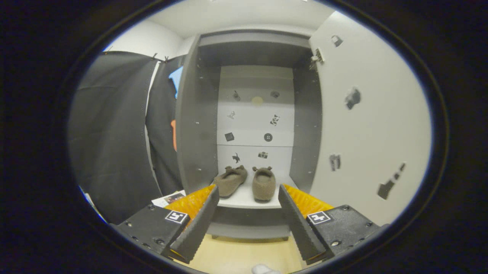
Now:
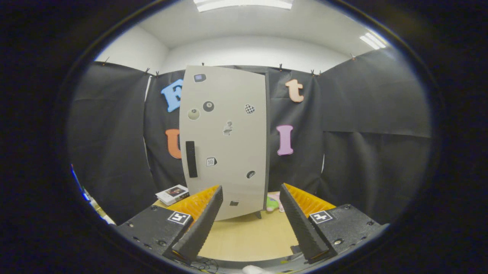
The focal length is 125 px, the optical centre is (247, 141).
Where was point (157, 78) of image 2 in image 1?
[166, 63]
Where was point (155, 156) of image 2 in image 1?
[158, 153]
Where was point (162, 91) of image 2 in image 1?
[170, 75]
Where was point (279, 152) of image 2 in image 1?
hidden
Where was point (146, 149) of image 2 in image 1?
[149, 144]
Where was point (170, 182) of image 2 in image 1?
[175, 184]
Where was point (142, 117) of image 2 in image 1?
[146, 106]
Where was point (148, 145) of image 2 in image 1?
[151, 139]
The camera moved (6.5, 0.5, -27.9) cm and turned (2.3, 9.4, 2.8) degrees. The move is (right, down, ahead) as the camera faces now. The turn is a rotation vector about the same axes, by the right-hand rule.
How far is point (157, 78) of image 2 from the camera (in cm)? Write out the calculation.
In image 1: (166, 63)
Lens distortion: too large to triangulate
Depth by eye ≈ 91.8 cm
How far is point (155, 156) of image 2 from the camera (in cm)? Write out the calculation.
In image 1: (158, 153)
Lens distortion: too large to triangulate
Depth by eye ≈ 94.8 cm
